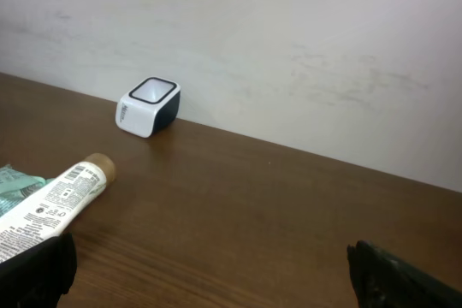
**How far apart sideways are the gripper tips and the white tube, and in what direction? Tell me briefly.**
Close to 17.1 centimeters left.

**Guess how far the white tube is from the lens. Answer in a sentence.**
Its depth is about 28.0 centimeters.

